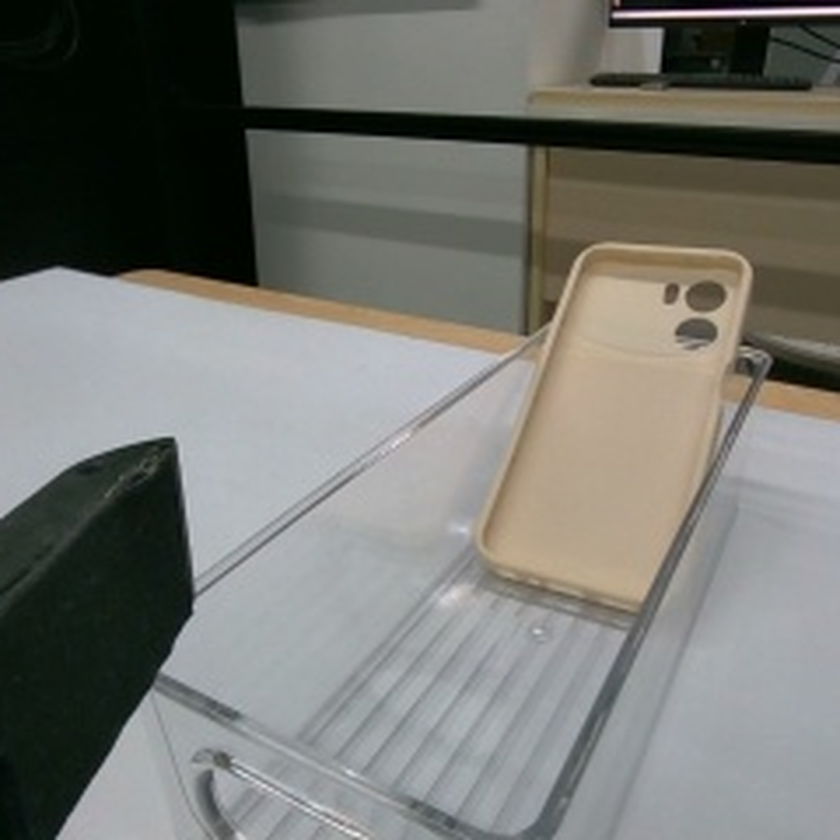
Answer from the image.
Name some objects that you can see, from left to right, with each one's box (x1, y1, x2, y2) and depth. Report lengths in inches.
- clear plastic bin: [154, 336, 770, 840], 9.8 in
- beige phone case: [476, 245, 752, 609], 12.4 in
- black keyboard: [588, 70, 812, 91], 60.3 in

